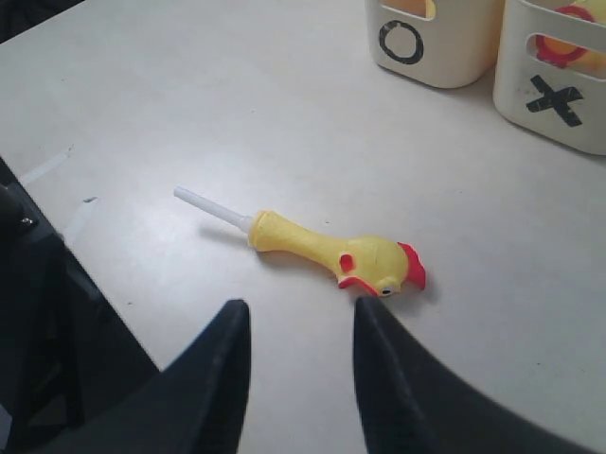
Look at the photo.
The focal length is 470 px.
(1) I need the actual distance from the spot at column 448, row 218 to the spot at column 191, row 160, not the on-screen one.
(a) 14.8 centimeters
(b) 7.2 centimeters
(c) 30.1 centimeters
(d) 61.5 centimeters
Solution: (c) 30.1 centimeters
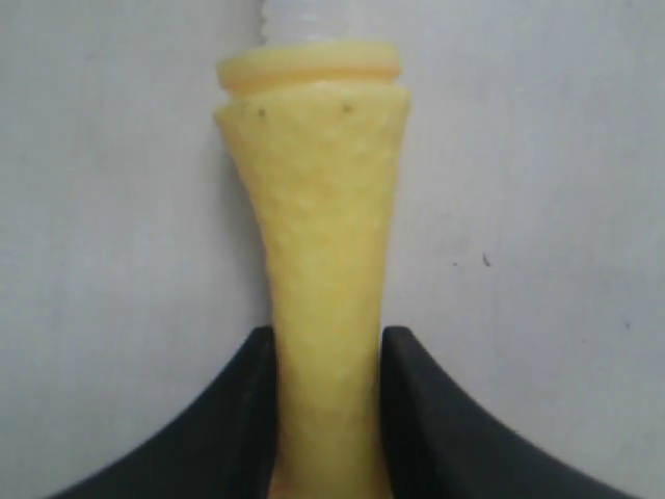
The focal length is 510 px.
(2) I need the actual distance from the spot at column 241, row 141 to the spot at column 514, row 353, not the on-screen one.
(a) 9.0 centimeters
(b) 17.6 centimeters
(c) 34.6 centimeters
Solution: (a) 9.0 centimeters
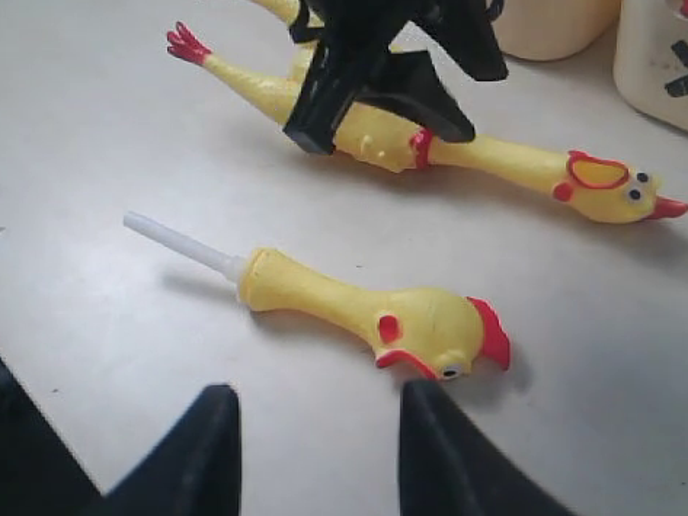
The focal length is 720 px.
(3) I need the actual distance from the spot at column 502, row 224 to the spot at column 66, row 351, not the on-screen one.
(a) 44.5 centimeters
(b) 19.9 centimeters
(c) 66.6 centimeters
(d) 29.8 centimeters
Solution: (d) 29.8 centimeters
